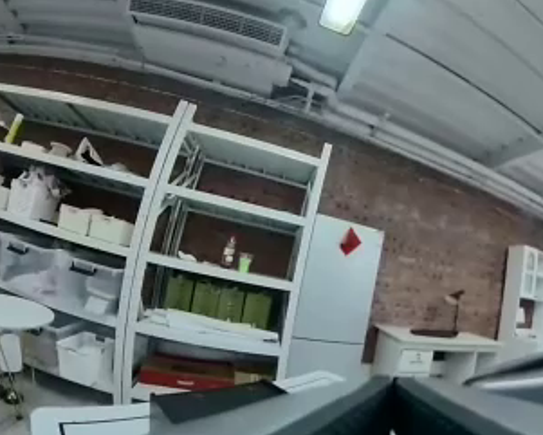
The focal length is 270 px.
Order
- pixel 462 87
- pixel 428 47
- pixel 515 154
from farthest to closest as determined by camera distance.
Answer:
pixel 515 154, pixel 462 87, pixel 428 47

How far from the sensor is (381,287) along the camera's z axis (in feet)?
8.179

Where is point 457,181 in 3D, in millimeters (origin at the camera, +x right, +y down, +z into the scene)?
(2155, -490, 2708)

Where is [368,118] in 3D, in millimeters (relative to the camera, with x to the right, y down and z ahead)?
(813, -912, 2273)

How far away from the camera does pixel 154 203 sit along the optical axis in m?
1.830

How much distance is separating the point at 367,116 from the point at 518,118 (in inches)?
59.50

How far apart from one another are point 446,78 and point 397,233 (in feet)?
5.212

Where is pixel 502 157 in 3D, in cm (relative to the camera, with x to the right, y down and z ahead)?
(254.7, -78.0, 232.1)

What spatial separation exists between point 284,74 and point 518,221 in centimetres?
351.6

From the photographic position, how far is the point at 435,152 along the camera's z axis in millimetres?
2378

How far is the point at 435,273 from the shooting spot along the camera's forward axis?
99.50 inches

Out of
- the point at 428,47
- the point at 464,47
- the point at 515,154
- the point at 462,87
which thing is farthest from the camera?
the point at 515,154

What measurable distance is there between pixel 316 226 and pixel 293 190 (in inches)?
28.94

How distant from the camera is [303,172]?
2185 millimetres

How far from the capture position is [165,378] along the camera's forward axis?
176.5cm

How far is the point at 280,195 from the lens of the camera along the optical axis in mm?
2532

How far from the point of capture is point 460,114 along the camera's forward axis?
2.197 meters

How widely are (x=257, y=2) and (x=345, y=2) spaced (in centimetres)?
95.5

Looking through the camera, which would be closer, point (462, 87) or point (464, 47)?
point (464, 47)

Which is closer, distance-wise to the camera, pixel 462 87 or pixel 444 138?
pixel 462 87

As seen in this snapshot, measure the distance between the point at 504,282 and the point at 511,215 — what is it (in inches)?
38.42

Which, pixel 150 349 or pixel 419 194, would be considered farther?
pixel 419 194

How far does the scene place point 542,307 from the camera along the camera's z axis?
2296 millimetres
